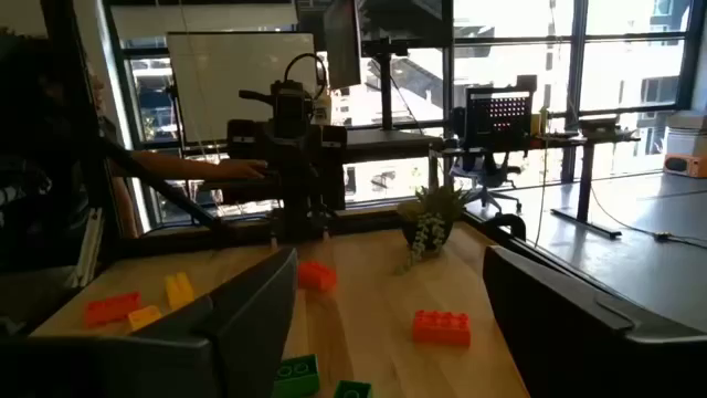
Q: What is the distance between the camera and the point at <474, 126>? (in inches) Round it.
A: ~91 in.
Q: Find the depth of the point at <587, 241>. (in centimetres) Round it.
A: ~262 cm.
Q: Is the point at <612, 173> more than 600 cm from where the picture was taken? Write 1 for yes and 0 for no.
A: 0
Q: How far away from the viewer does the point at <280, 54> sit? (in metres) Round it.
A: ~2.93 m.
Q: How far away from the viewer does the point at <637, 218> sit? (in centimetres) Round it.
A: ~295 cm.
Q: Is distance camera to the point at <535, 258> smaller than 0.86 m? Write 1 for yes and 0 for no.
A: 1
